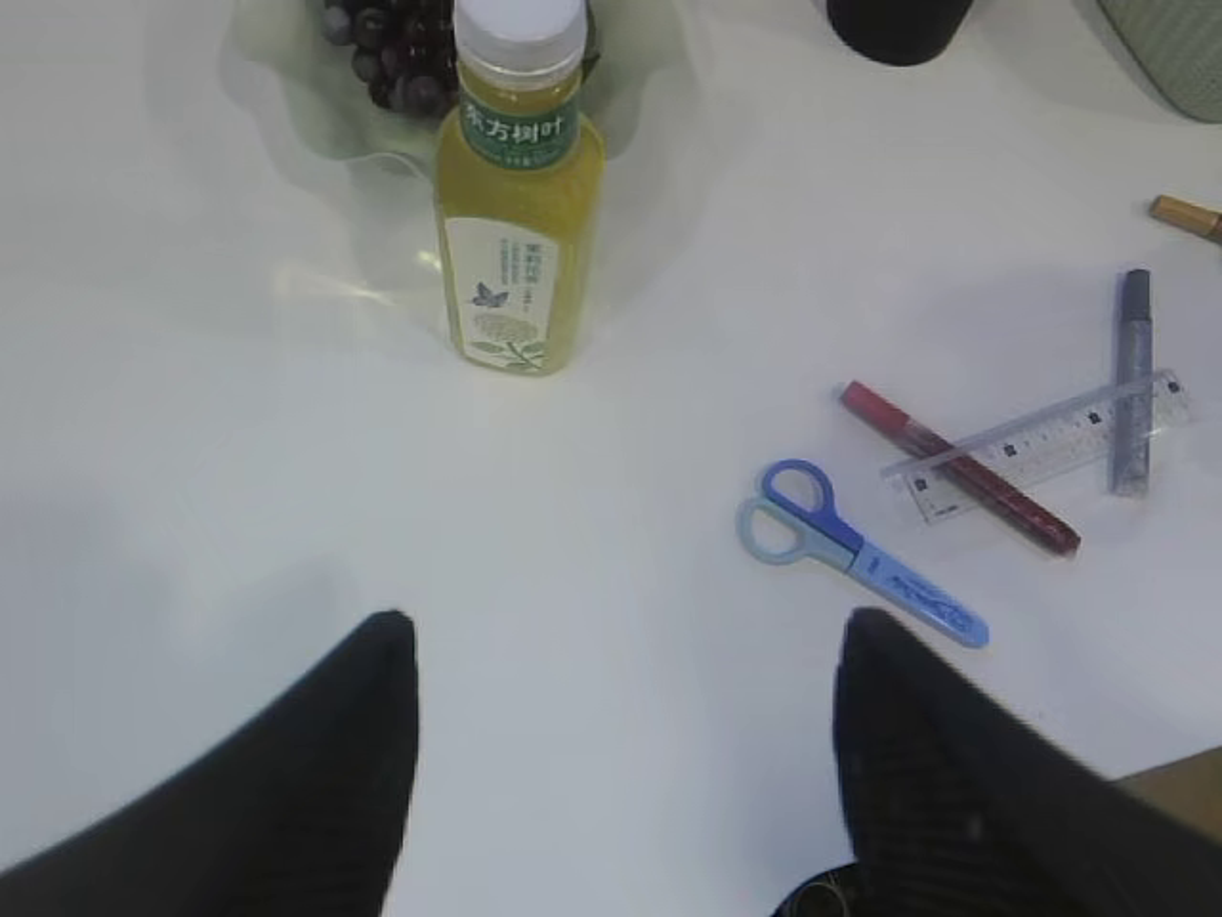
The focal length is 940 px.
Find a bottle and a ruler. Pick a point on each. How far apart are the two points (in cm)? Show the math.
Bottle: at (520, 153), depth ≈ 31.7 cm
Ruler: at (1062, 438), depth ≈ 46.4 cm
Gap in the image plane ≈ 27.0 cm
Depth gap = 46.4 - 31.7 = 14.7 cm
Straight-line distance = √(gap in the image plane² + depth gap²) = √(27.0² + 14.7²) = 30.7 cm
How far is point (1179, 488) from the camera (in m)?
0.47
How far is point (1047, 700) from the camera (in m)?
0.42
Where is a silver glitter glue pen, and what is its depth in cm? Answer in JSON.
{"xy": [1135, 329], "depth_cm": 49.1}
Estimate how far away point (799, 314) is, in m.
0.49
